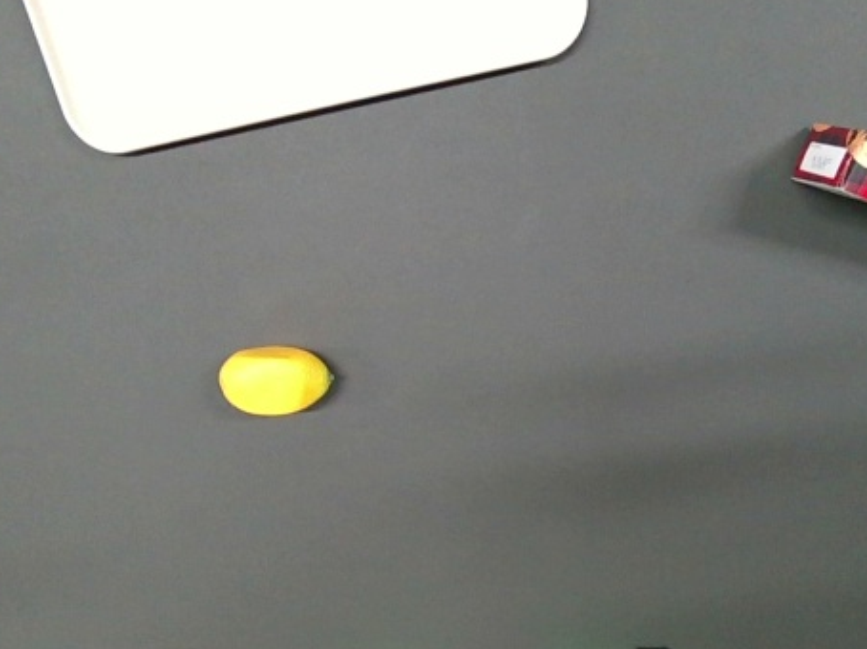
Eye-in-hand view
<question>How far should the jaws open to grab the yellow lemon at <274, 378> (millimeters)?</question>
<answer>Just about 53 millimeters.</answer>
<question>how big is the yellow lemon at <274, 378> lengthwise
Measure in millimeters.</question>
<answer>My estimate is 88 millimeters.</answer>
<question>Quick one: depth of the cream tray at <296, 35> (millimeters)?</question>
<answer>Somewhere near 502 millimeters.</answer>
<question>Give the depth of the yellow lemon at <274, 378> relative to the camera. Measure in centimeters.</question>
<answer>About 56.2 centimeters from the camera.</answer>
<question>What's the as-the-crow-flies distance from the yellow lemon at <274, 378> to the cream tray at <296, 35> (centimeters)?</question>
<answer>Looks like 24.1 centimeters.</answer>
